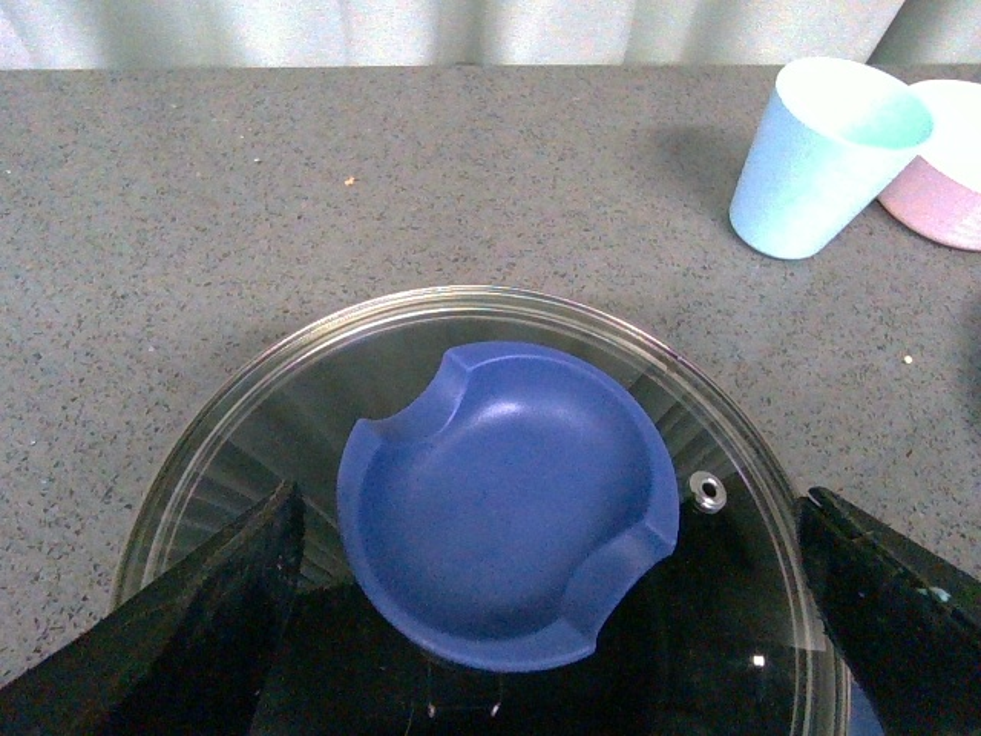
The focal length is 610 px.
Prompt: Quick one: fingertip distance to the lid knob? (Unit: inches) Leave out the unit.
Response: 0.3

